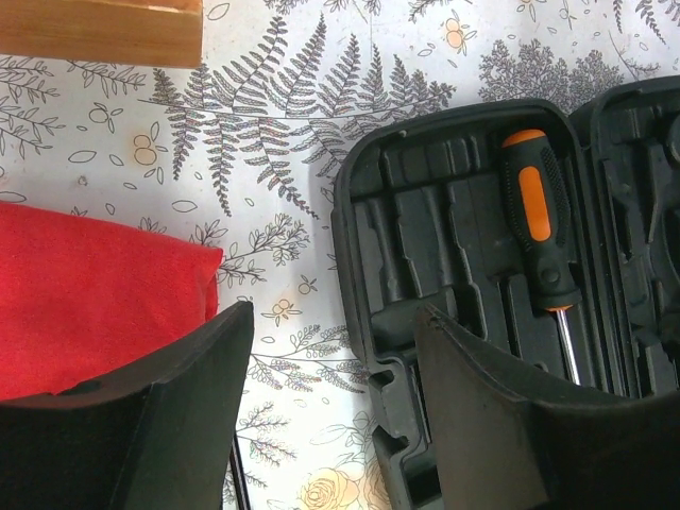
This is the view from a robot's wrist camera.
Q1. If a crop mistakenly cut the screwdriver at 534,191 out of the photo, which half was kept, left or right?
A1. left

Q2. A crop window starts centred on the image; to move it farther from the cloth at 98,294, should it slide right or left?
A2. right

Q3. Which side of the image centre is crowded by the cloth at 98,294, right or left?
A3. left

